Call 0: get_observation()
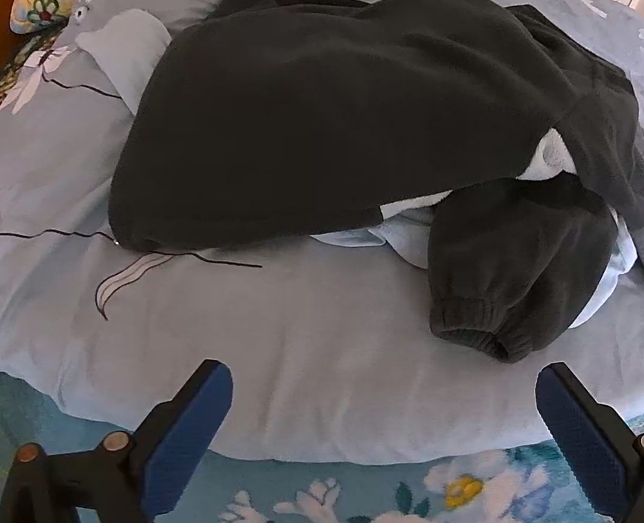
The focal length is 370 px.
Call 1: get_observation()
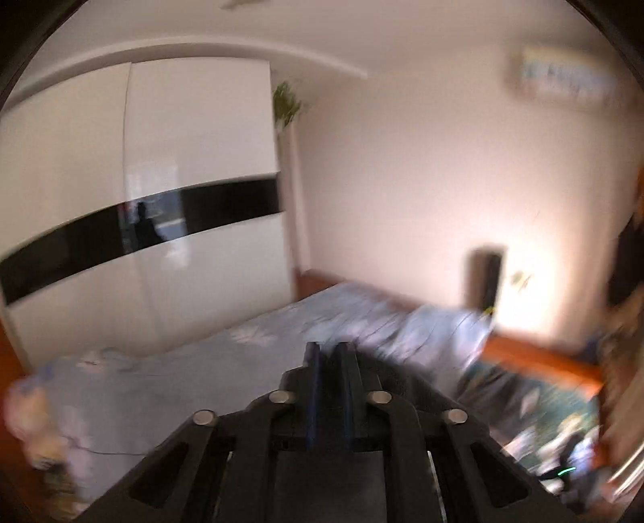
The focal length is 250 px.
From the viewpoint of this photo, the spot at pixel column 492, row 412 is 40 centimeters away.
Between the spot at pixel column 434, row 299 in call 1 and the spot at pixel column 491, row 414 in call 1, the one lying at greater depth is the spot at pixel column 434, row 299 in call 1.
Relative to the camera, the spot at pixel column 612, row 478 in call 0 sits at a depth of 6 centimeters.
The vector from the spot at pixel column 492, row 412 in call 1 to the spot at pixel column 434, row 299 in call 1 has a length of 161 centimeters.
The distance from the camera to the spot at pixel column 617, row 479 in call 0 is 6 centimeters.
